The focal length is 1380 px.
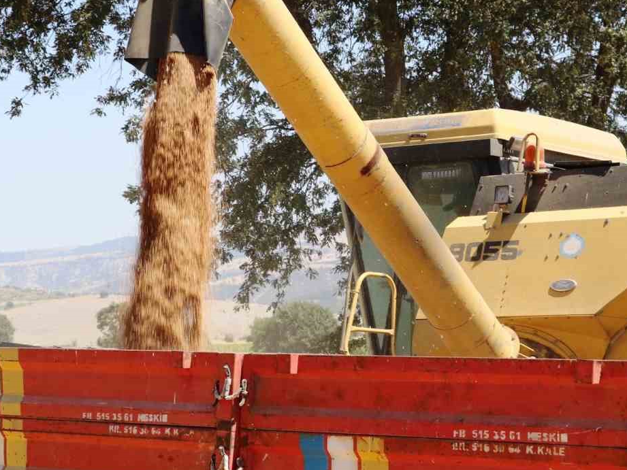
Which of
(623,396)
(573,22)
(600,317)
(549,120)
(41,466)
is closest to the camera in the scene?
(623,396)

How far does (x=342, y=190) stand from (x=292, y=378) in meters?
1.08

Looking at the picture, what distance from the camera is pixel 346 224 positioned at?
8381 millimetres

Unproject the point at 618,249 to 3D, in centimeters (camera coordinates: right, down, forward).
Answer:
(149, 7, 669)

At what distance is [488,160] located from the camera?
770cm

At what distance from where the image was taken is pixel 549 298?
6818 millimetres

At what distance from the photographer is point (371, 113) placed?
58.1 ft

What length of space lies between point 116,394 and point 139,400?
0.12 meters

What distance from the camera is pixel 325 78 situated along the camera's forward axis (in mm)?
5393

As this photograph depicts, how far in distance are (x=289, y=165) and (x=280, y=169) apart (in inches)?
5.6

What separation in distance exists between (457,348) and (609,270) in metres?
1.04

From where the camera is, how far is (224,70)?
1675 cm

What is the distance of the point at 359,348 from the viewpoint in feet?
61.8

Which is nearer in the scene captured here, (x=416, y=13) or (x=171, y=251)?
(x=171, y=251)

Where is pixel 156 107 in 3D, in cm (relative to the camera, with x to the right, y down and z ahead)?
(-61, -50, 540)

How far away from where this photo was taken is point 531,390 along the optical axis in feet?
14.1

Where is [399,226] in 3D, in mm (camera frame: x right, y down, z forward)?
(354, -37, 5674)

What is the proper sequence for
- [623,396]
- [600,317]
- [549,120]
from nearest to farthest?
1. [623,396]
2. [600,317]
3. [549,120]

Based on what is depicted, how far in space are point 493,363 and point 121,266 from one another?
209cm

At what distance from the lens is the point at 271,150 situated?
18.8 metres

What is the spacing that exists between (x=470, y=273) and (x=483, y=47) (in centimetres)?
985

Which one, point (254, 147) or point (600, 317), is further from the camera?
point (254, 147)

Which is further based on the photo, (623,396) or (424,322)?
(424,322)
